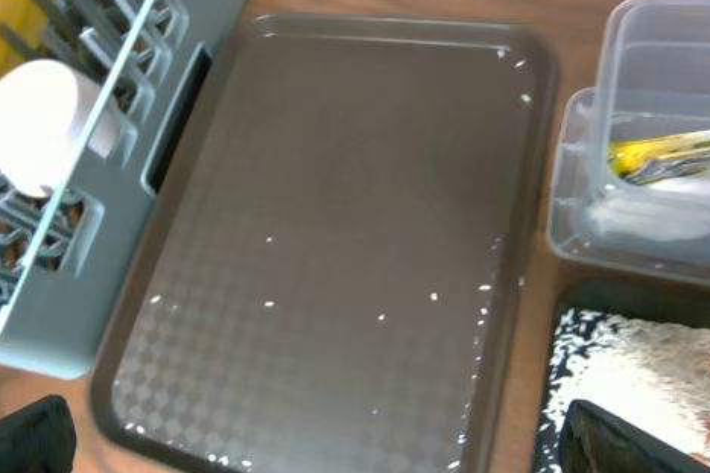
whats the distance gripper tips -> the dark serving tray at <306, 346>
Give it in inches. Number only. 10.9
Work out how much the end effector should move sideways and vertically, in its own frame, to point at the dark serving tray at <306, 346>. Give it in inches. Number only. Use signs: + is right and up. [-0.2, -5.5]
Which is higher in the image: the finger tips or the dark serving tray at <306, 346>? the dark serving tray at <306, 346>
